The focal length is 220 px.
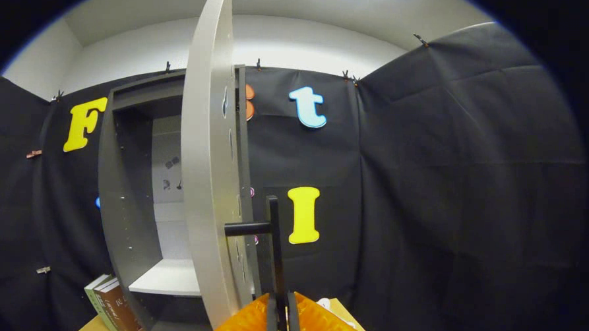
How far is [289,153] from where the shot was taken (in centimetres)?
98.6

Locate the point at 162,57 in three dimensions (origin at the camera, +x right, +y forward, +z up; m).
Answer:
(-0.736, 0.948, 0.784)

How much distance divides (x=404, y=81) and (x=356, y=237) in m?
0.904

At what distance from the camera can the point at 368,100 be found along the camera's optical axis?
1.095 m

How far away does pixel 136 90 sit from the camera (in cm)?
44.0

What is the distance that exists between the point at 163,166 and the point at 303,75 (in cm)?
87.9

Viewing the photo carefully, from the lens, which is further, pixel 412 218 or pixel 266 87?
pixel 266 87

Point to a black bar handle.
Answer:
[273,239]

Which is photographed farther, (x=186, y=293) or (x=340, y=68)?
(x=340, y=68)

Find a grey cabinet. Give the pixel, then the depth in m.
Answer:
(128, 219), 0.471 m

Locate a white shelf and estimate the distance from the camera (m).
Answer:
[167,279], 0.448 m

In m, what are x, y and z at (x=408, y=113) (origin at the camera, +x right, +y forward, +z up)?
(0.494, 0.832, 0.279)

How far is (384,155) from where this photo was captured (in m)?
0.975

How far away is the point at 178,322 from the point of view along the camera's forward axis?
0.417 metres

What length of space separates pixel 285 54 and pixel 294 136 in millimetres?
660

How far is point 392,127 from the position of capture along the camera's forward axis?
926 millimetres

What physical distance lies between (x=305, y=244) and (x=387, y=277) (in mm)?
444

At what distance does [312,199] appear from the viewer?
969 mm

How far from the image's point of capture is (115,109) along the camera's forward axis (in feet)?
1.395

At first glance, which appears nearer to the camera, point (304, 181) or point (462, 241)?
point (462, 241)
